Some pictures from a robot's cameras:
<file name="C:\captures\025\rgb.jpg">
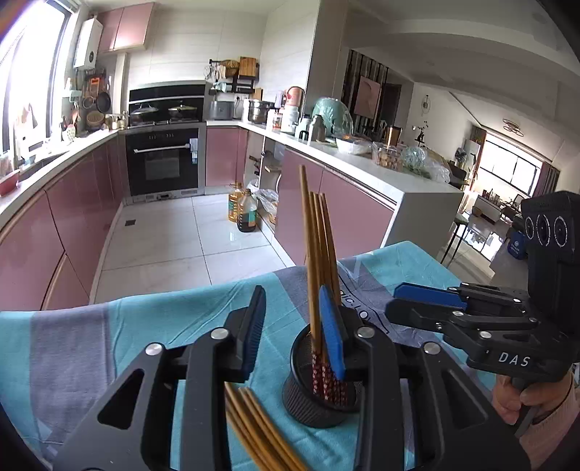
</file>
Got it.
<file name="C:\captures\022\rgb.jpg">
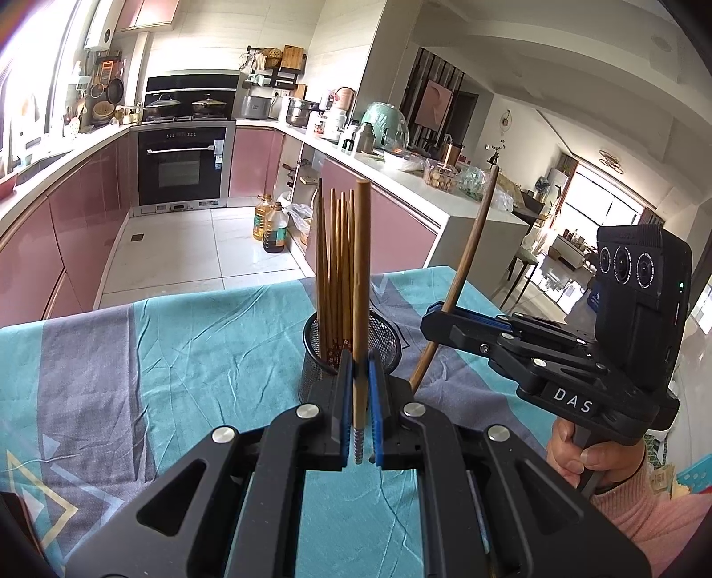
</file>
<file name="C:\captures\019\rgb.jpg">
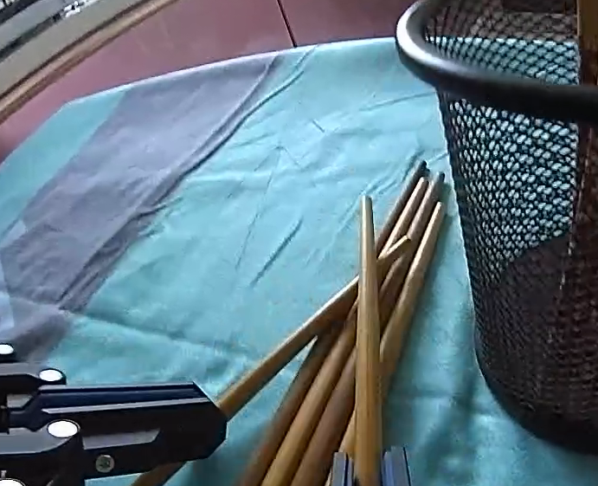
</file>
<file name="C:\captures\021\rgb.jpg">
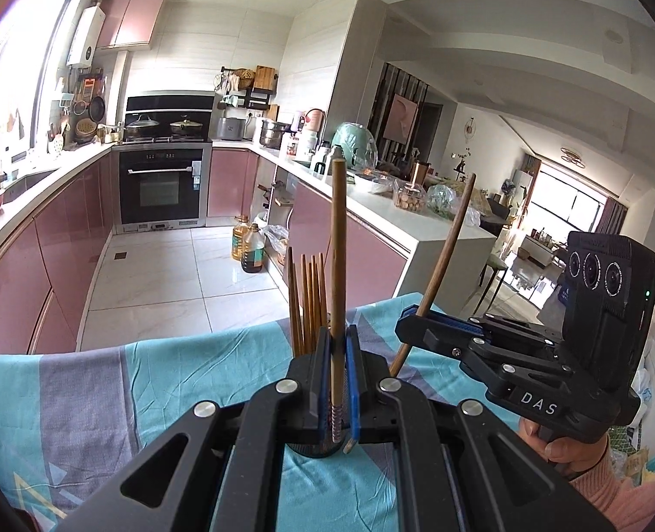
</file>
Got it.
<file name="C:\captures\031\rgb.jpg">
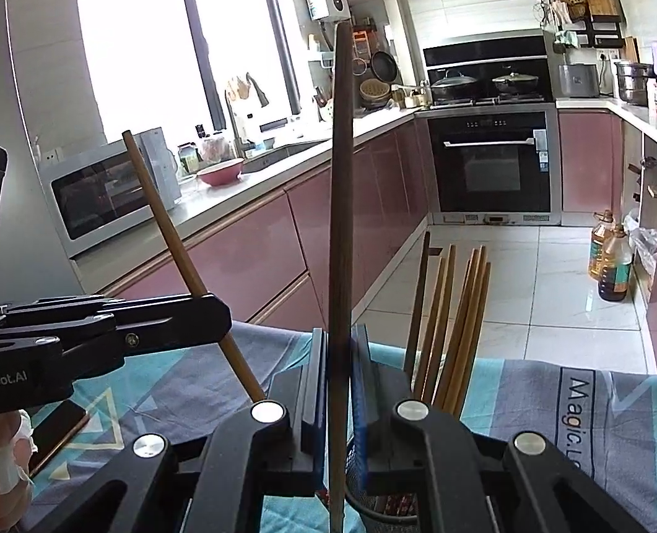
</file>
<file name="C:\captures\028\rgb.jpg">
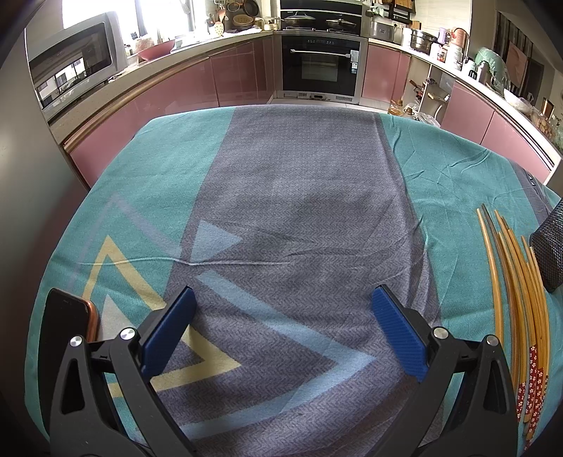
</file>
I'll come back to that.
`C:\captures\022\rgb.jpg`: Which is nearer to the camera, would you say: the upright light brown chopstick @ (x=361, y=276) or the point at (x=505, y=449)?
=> The point at (x=505, y=449)
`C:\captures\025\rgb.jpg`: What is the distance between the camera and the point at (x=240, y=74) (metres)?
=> 2.05 m
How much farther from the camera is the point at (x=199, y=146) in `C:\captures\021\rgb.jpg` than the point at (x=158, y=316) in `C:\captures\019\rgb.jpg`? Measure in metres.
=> 1.57 m
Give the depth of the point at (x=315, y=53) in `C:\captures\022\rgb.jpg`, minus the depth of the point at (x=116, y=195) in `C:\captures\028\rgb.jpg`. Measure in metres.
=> 1.55 m
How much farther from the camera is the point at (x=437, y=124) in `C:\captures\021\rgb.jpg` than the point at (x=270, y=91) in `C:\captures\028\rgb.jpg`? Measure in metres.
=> 1.88 m
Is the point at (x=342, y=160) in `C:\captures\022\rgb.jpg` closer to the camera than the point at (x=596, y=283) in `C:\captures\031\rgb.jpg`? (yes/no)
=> Yes
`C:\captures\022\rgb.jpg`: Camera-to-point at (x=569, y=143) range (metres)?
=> 4.13 m
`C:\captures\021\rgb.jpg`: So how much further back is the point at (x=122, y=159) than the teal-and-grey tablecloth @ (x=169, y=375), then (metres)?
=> 1.20 m
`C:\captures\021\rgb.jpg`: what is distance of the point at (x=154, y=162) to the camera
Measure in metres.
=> 1.64 m
